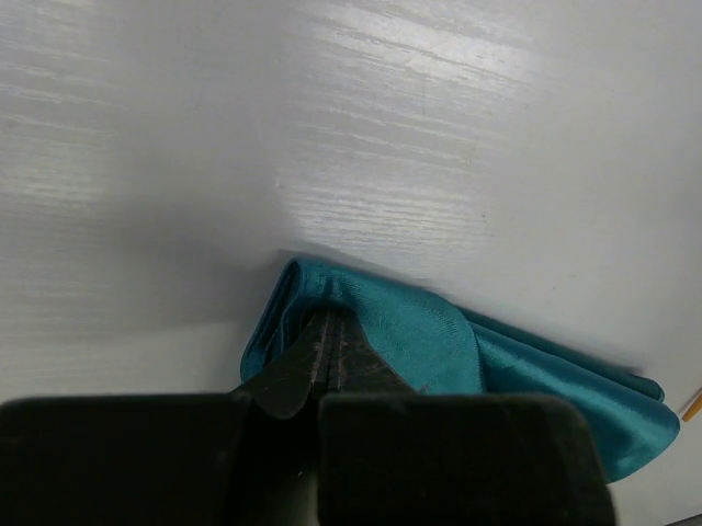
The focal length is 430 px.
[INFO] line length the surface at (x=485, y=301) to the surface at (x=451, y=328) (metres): 0.025
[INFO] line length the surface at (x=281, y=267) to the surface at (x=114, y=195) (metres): 0.053
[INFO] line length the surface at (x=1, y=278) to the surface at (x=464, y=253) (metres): 0.147
